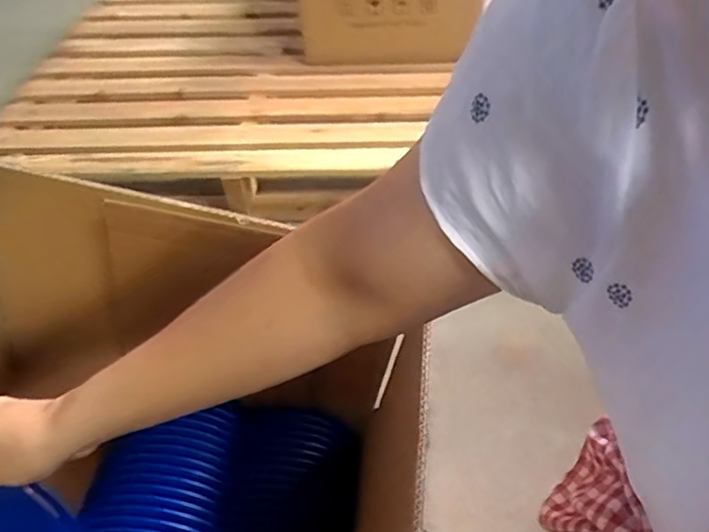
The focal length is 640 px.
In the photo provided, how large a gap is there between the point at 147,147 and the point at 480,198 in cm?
115.3

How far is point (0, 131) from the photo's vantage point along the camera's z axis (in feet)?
4.54

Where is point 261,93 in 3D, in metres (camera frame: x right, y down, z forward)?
(-0.195, -0.360, 1.444)

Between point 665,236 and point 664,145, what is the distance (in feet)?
0.11

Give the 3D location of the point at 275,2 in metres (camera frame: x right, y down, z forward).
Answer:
(-0.194, -0.664, 1.761)

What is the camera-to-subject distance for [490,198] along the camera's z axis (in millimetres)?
278

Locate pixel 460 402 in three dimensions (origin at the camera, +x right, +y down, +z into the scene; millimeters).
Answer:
(148, 192, 867)

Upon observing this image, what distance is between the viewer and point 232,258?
0.61m

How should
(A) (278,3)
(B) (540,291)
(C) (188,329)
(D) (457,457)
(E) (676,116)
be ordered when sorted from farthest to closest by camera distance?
1. (A) (278,3)
2. (D) (457,457)
3. (C) (188,329)
4. (B) (540,291)
5. (E) (676,116)

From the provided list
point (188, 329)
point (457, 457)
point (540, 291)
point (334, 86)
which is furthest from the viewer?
point (334, 86)

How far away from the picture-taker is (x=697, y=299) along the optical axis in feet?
0.73

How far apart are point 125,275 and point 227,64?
1.03 meters

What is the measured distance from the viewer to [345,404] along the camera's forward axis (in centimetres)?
73.3

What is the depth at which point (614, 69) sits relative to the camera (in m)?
0.21

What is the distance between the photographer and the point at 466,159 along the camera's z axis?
280mm

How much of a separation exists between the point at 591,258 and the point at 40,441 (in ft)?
1.20

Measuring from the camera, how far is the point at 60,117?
1.45m

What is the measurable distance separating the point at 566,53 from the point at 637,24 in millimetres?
29

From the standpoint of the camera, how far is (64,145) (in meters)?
1.34

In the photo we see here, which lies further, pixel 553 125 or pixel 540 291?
pixel 540 291

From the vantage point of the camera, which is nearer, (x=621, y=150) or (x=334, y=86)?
(x=621, y=150)

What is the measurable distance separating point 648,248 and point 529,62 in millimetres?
82

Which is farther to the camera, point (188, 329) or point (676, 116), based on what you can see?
point (188, 329)
